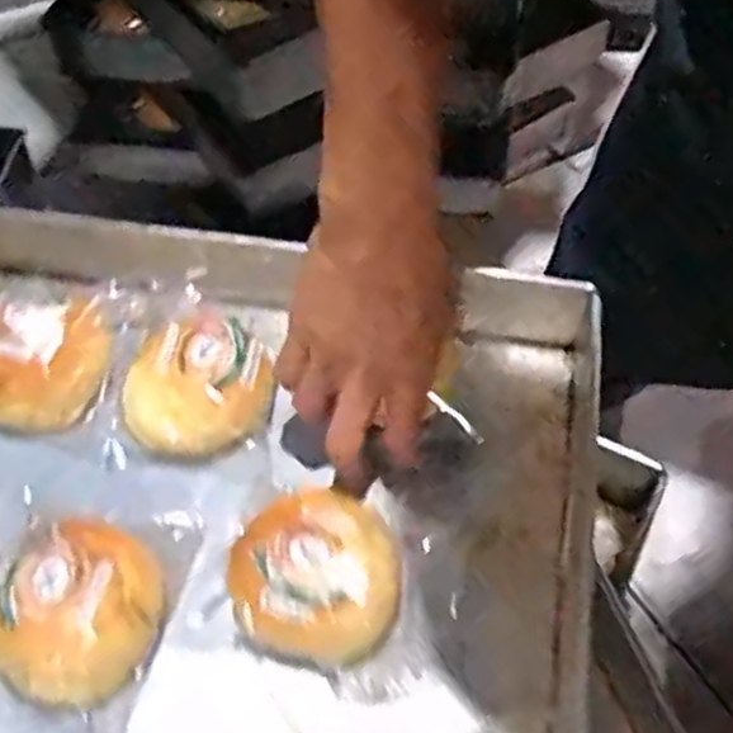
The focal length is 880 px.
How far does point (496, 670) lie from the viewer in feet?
1.545

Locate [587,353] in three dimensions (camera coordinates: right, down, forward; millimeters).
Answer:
(146, -9, 586)

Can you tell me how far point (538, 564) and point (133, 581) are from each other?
0.737ft

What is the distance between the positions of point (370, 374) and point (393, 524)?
0.340 ft

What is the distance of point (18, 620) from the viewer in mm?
436

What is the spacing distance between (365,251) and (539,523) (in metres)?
0.197

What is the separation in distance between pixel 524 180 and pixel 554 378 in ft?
1.782

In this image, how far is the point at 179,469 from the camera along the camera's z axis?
0.550 metres

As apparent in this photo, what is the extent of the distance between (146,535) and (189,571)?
3.3 cm

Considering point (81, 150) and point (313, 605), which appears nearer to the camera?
point (313, 605)

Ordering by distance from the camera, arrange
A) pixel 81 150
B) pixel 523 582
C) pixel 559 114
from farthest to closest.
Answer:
pixel 559 114 → pixel 81 150 → pixel 523 582

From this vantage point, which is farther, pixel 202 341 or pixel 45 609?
pixel 202 341

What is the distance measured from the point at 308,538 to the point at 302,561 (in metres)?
0.012

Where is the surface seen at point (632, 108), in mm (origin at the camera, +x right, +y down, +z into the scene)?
(192, -187, 644)

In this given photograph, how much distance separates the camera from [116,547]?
18.30 inches

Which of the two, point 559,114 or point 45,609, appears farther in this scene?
point 559,114

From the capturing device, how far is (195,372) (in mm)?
534

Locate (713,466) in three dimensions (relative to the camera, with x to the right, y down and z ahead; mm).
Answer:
(361, 104, 927)

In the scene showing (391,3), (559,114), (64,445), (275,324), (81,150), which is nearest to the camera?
(391,3)

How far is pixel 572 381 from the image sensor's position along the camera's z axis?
57.6 centimetres

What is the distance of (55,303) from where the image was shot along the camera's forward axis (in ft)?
1.874

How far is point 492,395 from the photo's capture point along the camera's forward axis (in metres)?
0.570

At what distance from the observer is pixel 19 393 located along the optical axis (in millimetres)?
553
